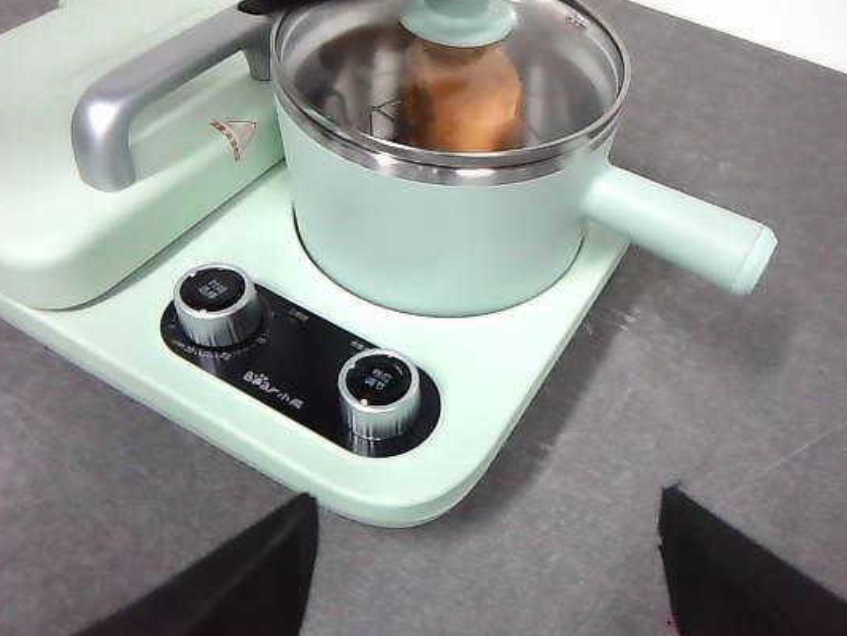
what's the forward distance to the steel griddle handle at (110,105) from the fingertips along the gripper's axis ~8.6 inches.
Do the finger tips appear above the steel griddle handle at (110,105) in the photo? No.
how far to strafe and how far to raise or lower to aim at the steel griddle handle Left by 6.3 inches; up by 2.2 inches.
